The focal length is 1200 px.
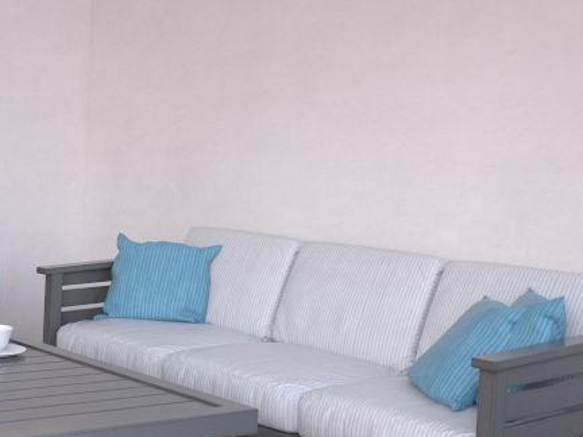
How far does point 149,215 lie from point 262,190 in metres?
0.78

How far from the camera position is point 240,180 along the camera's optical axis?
4.97 m

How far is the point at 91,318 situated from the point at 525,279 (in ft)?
5.95

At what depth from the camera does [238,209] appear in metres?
4.98

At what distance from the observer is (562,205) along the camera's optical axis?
3847 millimetres

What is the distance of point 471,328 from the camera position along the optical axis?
11.1 feet

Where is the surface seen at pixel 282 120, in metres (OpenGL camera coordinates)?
(-0.04, 0.39, -4.78)

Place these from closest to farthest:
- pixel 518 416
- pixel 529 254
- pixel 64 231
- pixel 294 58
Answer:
pixel 518 416
pixel 529 254
pixel 294 58
pixel 64 231

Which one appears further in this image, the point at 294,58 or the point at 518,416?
the point at 294,58

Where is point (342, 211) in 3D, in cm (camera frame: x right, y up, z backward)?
(19, 3, -454)

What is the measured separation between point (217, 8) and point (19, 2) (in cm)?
106

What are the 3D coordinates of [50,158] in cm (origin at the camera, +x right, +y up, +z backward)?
(-116, 29, -569)

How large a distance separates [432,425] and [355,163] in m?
1.50

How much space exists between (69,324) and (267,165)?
1.03m

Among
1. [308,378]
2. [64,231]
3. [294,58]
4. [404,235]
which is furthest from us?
[64,231]

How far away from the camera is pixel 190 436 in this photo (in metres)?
2.70

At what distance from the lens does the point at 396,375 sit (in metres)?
3.89

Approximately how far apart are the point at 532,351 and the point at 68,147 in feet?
10.5

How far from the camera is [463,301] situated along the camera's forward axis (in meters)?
3.80

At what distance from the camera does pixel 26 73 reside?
557 centimetres

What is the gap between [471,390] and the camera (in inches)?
130

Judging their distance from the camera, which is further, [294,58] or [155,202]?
[155,202]

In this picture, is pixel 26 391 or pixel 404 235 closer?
pixel 26 391
